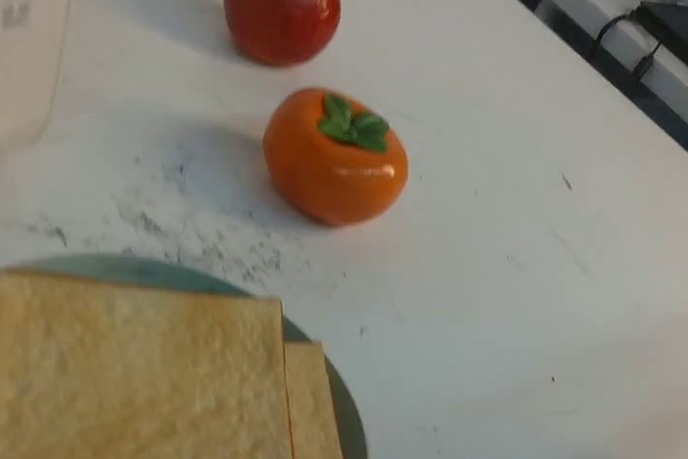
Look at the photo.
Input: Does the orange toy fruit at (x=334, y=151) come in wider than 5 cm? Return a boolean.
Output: True
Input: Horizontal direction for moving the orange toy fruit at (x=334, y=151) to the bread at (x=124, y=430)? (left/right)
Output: Left.
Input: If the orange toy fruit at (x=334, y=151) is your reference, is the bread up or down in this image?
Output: Down.
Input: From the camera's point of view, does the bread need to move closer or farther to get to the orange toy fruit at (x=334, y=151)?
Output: Farther.
